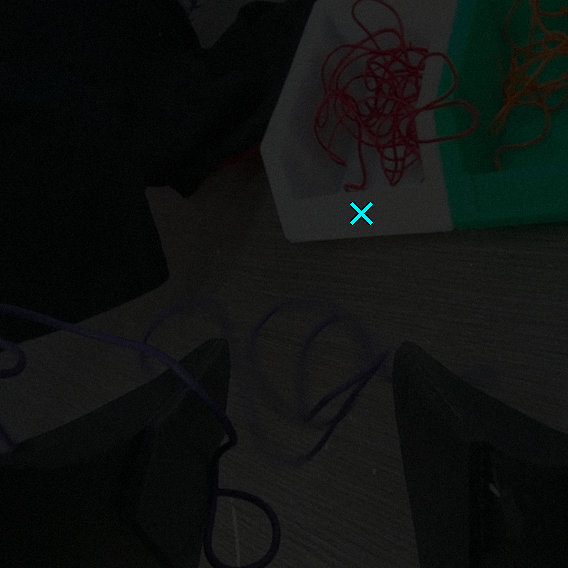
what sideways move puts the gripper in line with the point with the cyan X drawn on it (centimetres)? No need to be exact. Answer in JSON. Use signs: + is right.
{"right_cm": 3}

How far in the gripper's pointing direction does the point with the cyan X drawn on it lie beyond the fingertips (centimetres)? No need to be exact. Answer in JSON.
{"estimate_cm": 16}

